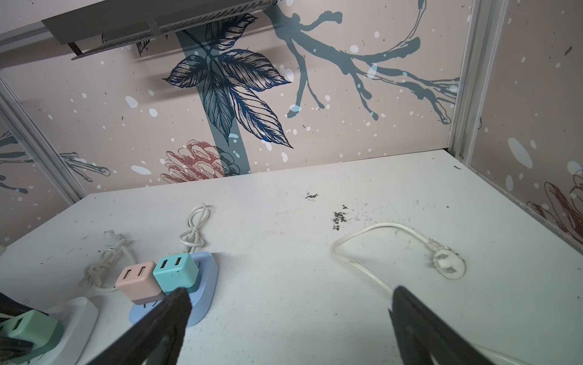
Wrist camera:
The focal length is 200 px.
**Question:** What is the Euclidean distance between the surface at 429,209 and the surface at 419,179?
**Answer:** 9.4 cm

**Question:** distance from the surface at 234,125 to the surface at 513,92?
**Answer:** 60.9 cm

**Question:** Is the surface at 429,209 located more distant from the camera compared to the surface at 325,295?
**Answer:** Yep

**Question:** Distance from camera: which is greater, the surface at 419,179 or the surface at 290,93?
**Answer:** The surface at 290,93

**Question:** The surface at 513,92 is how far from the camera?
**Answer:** 37.7 cm

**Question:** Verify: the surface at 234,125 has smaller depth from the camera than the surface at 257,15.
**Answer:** Nope

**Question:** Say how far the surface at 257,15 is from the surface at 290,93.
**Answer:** 17.2 cm

